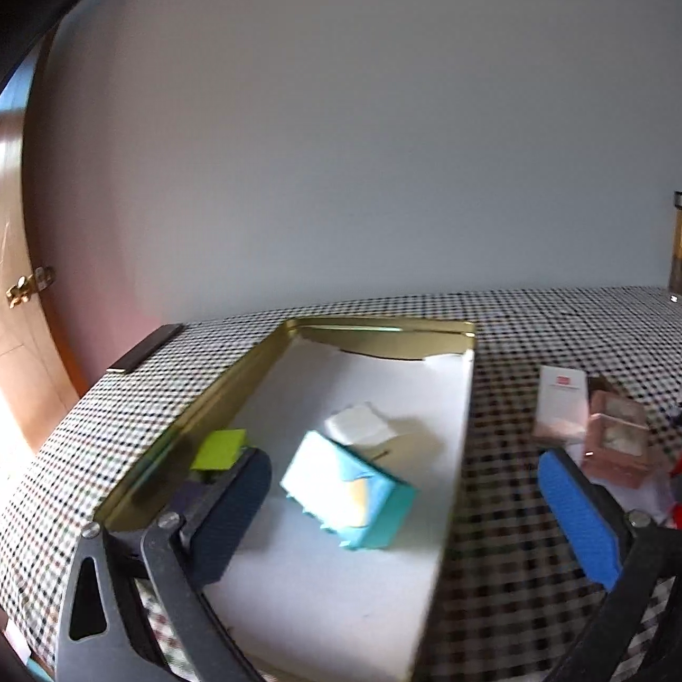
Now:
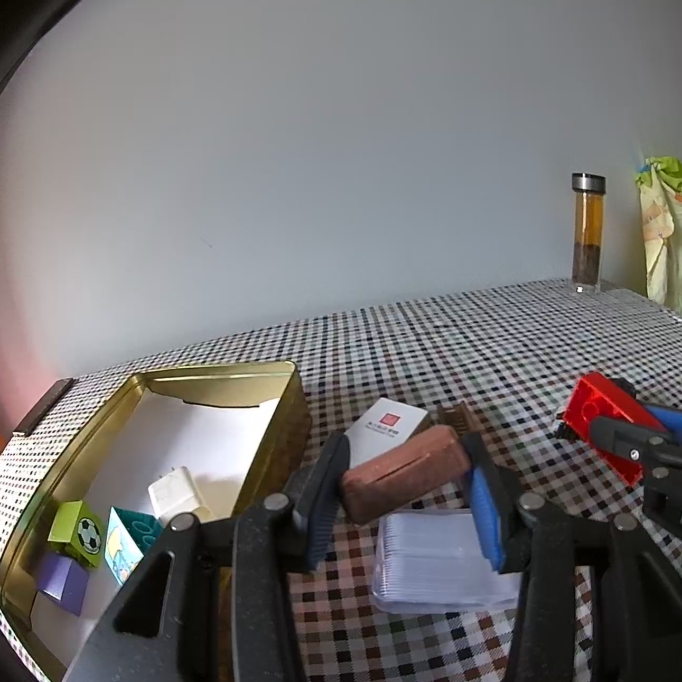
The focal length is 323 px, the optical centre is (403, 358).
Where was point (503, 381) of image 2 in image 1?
[624, 364]
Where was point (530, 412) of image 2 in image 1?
[646, 391]
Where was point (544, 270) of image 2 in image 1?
[643, 277]
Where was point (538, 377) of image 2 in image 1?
[649, 366]
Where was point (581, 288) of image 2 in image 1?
[675, 298]
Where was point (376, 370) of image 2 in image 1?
[520, 343]
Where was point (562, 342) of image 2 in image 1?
[665, 341]
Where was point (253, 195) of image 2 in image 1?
[400, 173]
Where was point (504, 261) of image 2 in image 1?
[613, 264]
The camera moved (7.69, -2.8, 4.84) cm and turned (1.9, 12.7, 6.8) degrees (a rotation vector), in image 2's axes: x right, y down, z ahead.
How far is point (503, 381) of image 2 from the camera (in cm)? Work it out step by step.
Same point in image 1: (624, 364)
Lens distortion: too large to triangulate
Depth by eye ≈ 28.7 cm
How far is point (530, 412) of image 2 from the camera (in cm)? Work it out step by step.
Same point in image 1: (646, 391)
Lens distortion: too large to triangulate
Depth by eye ≈ 24.5 cm
